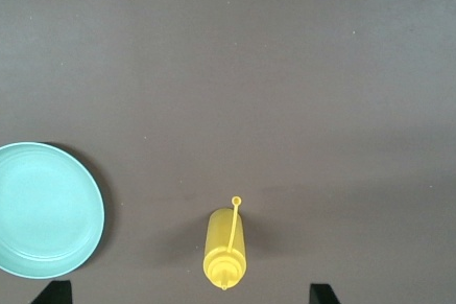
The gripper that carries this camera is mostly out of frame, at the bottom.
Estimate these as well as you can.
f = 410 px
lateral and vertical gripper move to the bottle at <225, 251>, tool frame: right: 1.9 centimeters, then down: 8.7 centimeters
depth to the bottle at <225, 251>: 43.9 centimeters
